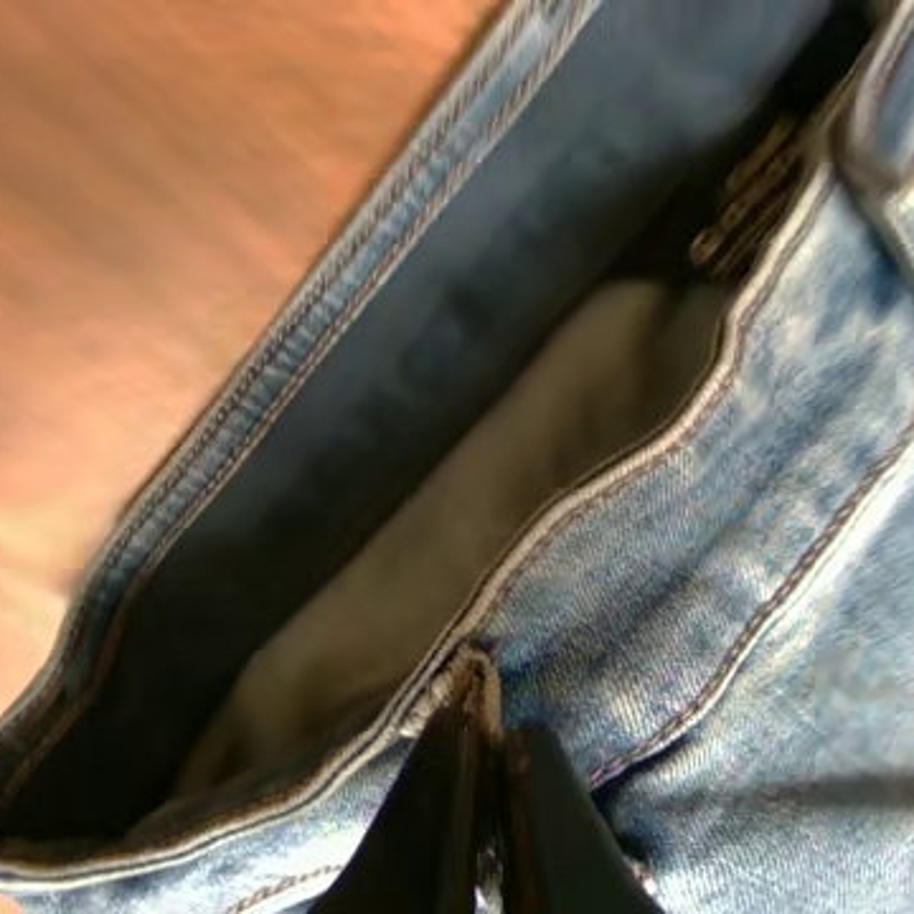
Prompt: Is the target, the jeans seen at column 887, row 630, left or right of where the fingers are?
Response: right

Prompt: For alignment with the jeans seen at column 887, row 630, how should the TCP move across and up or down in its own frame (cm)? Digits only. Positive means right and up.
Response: (9.1, -4.5)

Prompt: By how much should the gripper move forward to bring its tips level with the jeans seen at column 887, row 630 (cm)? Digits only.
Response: 8.0

